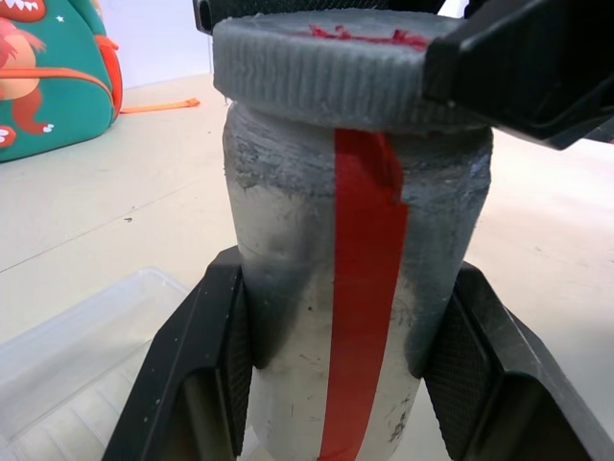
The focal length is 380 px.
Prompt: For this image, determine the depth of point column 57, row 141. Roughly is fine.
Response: Approximately 17 in.

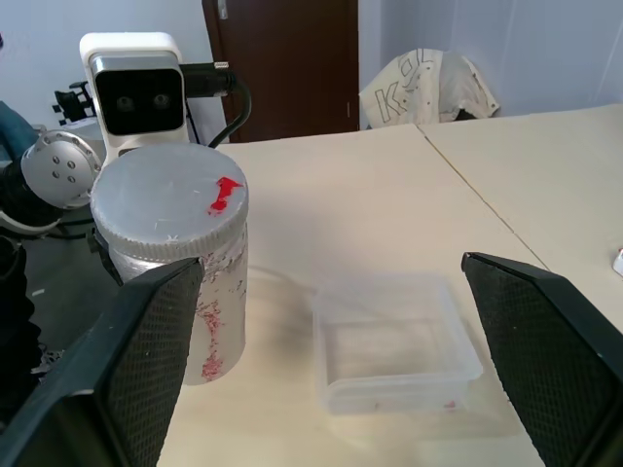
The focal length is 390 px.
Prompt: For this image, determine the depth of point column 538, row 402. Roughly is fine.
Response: Approximately 3 in.

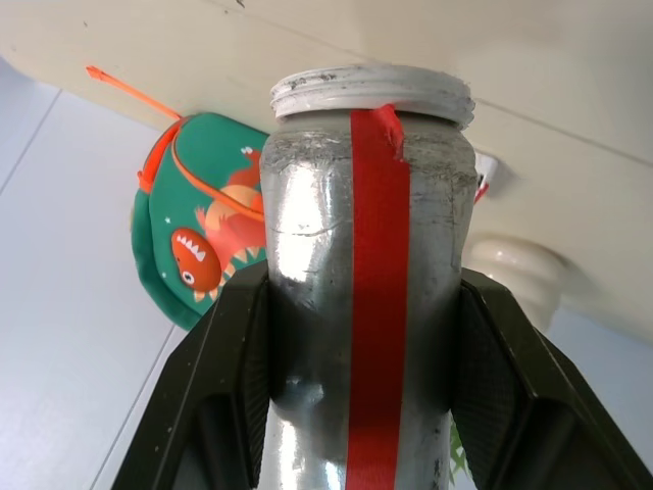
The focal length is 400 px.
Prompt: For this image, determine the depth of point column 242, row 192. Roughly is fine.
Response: Approximately 14 in.

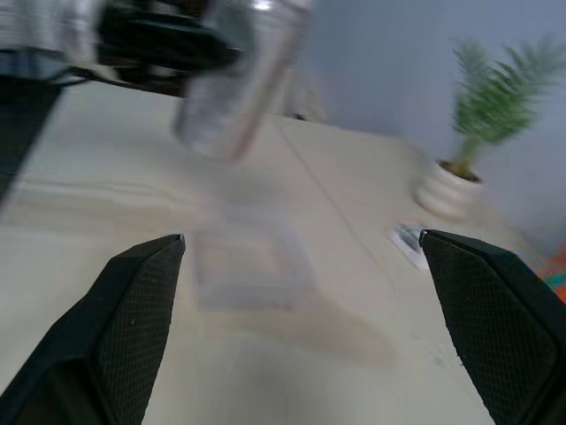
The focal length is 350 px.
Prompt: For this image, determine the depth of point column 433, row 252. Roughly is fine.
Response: Approximately 4 in.

